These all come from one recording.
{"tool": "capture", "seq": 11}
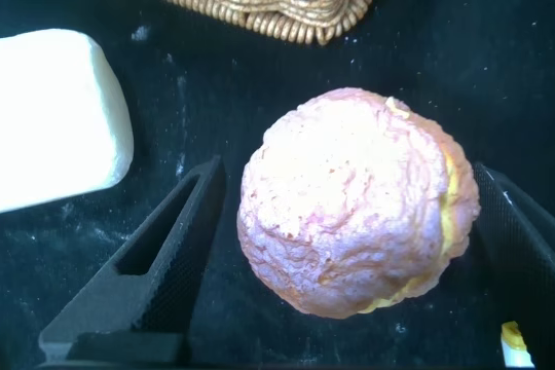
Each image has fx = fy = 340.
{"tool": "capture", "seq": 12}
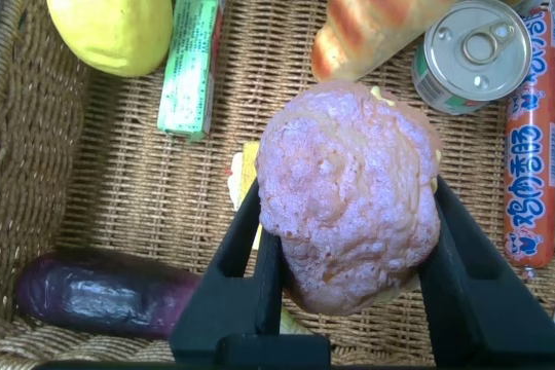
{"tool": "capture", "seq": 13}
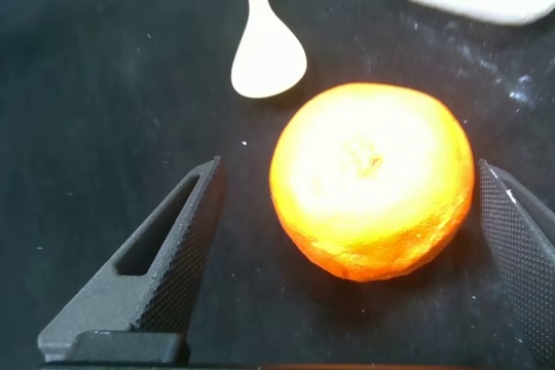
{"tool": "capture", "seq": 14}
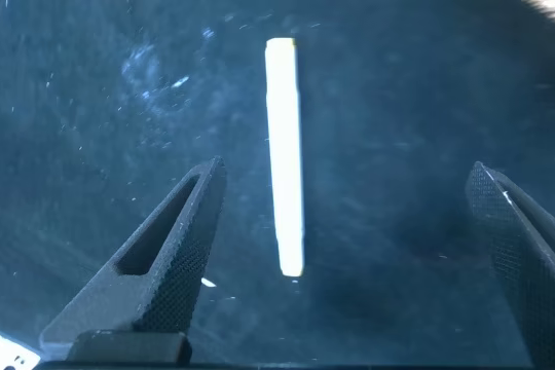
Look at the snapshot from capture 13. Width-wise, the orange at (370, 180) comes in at 0.069 m.
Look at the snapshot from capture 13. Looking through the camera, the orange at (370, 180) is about 0.104 m away.
